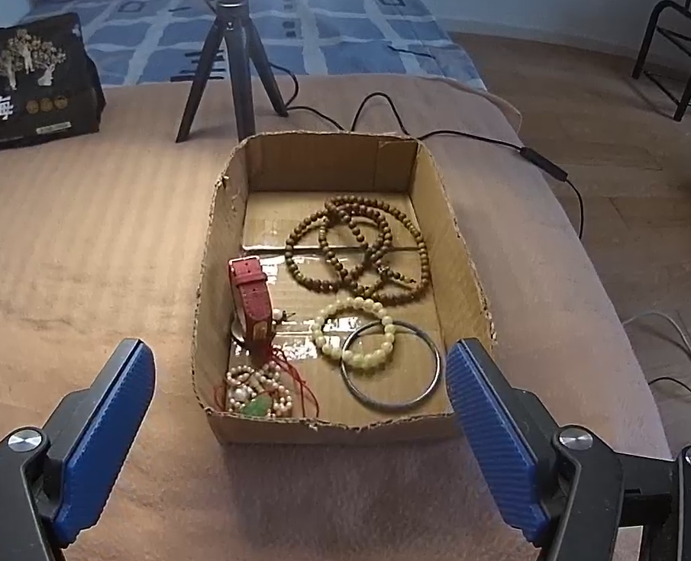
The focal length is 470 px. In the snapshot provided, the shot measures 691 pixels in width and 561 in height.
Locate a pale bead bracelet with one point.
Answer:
(359, 332)

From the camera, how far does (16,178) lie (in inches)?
16.64

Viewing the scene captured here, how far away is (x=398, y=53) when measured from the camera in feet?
2.267

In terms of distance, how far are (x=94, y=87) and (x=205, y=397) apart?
1.364ft

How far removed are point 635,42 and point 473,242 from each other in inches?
76.34

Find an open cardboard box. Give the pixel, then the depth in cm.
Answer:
(463, 263), 31.6 cm

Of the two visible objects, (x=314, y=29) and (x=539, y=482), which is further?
(x=314, y=29)

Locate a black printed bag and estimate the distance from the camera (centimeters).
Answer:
(8, 88), 41.2 centimeters

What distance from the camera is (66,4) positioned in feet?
2.796

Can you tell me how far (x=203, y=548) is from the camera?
9.28 inches

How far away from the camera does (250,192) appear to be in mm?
425

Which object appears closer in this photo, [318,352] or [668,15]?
[318,352]

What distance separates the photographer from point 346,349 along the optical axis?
1.033 feet

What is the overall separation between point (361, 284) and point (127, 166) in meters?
0.282

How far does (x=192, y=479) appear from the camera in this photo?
0.861 feet

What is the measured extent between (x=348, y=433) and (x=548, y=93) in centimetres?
141.3

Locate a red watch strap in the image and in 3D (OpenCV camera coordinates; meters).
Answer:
[252, 297], at (-0.058, 0.011, 0.288)

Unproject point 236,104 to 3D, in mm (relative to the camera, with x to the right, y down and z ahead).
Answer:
(-103, -166, 414)

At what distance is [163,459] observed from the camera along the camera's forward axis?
26.7 centimetres

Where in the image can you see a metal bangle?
[390, 365]

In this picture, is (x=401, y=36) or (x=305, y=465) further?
(x=401, y=36)

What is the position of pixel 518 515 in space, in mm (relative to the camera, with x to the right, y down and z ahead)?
(31, 42, 71)

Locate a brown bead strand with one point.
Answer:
(355, 247)
